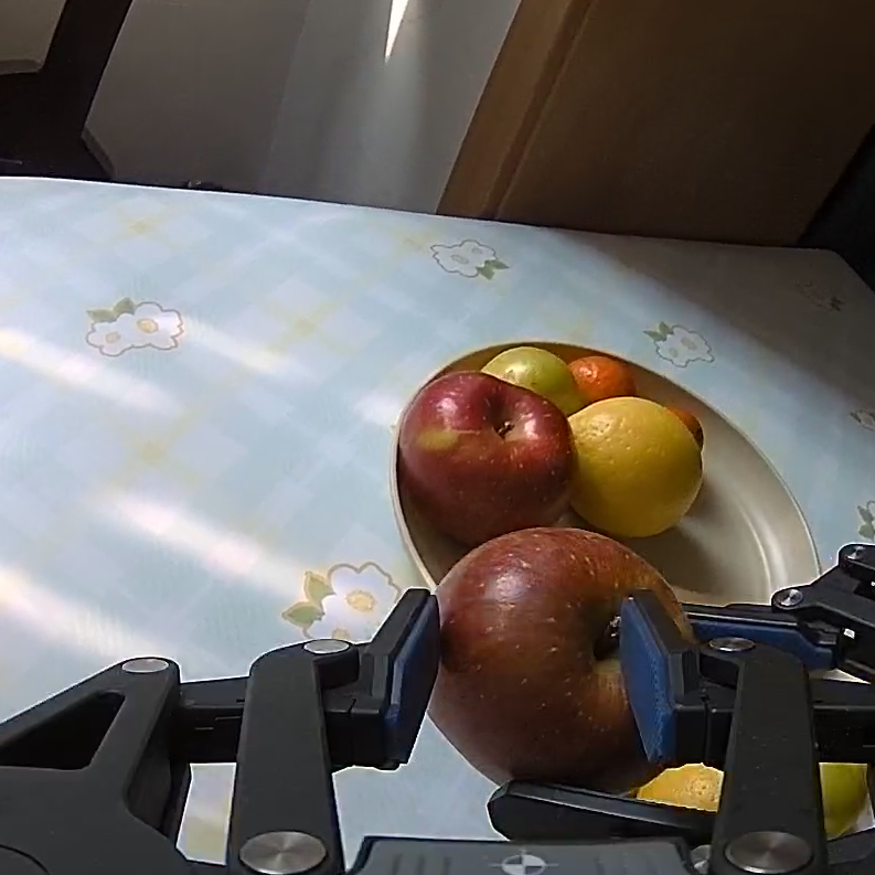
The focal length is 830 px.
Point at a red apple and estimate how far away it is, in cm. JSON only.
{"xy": [531, 691], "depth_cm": 15.0}
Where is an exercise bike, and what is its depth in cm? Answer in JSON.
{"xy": [10, 103], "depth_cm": 62.2}
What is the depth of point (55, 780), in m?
0.064
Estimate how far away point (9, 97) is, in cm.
61.8
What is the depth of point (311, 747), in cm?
7.9
